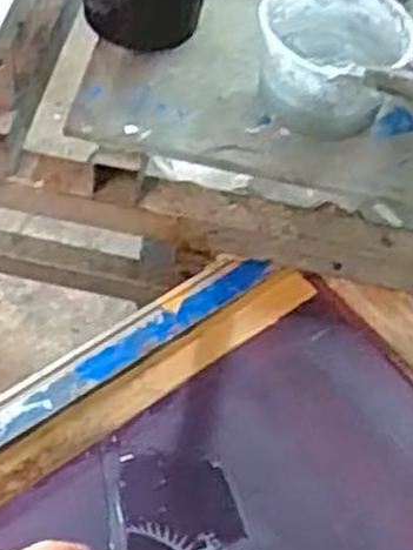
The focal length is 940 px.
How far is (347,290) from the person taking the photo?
2.699 feet

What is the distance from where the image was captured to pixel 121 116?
2.628 feet

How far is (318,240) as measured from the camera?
805 mm

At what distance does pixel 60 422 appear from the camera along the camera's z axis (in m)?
0.741

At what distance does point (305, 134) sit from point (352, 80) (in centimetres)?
7.2

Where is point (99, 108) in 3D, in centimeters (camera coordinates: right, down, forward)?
(-9.2, -14.1, 81.4)

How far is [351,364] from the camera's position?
80.1 cm

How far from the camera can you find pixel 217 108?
0.816m

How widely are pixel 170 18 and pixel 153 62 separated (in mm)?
42

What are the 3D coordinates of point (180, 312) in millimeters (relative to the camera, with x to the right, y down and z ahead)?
(-22, 32, 792)

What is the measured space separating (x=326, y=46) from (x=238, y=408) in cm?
32.4

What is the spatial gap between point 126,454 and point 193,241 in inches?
7.80

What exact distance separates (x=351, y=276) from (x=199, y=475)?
0.724 feet

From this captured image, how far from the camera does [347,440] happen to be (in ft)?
2.502

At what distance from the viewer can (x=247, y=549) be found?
70.7 cm

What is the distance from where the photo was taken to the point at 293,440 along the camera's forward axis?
75.8cm

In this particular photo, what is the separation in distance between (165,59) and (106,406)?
318 millimetres

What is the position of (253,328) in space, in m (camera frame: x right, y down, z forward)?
(0.041, 0.048, 0.822)
